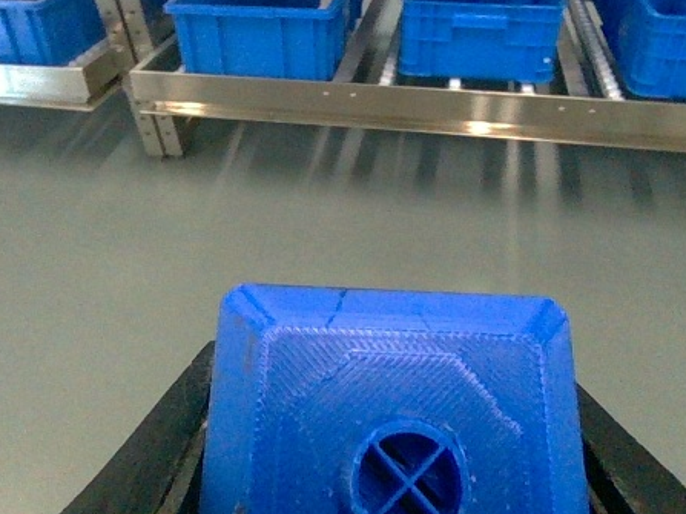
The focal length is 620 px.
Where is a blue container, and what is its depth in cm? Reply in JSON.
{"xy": [399, 427], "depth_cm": 6.8}
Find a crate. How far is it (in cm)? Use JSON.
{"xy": [482, 16], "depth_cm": 124.2}
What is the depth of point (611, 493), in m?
0.07
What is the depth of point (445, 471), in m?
0.07
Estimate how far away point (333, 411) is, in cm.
6.8
